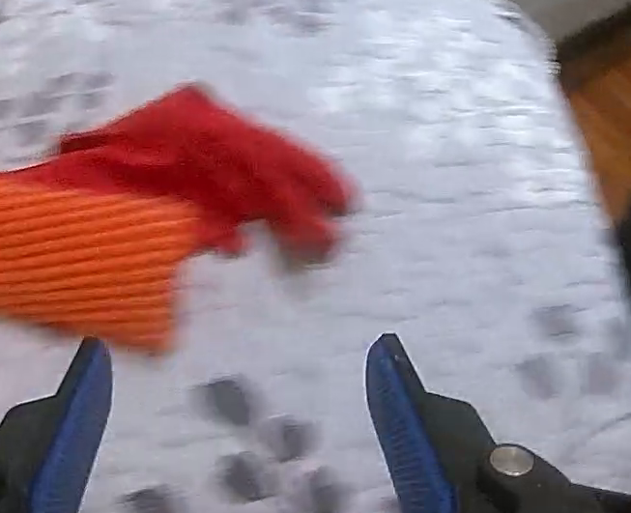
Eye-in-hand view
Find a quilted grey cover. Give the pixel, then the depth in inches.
(432, 136), 13.9 inches
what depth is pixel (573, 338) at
11.0 inches
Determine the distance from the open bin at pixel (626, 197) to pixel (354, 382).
Not visible
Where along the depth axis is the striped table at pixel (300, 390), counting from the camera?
Not in the image
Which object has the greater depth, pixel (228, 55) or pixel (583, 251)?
Pixel (228, 55)
